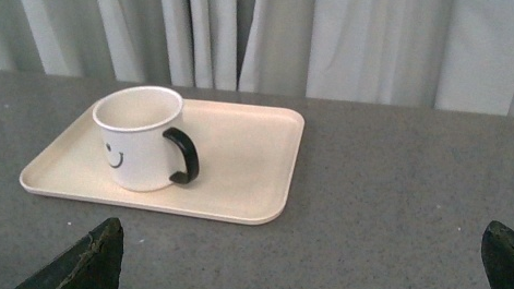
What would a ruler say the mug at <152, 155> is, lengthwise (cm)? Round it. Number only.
12
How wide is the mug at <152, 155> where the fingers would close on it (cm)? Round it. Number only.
8
